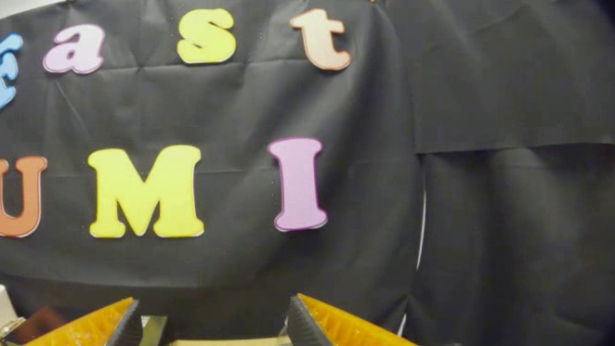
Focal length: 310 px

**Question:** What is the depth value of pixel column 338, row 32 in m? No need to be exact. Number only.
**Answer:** 0.95

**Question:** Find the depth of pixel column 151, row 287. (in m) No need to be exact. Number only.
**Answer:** 0.71

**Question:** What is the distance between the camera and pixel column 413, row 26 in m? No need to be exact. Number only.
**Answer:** 0.91

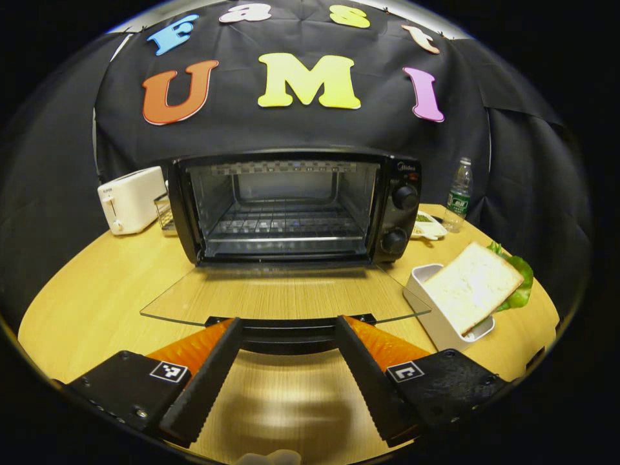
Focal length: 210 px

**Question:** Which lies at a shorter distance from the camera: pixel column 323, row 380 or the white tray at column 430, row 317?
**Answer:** pixel column 323, row 380

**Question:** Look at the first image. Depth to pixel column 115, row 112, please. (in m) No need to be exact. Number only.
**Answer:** 0.72

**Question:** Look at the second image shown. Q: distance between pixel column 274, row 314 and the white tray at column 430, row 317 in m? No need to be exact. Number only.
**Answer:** 0.18

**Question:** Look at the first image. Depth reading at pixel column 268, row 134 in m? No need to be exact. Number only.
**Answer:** 0.85

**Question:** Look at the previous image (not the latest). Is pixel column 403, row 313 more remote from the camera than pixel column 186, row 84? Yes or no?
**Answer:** Yes

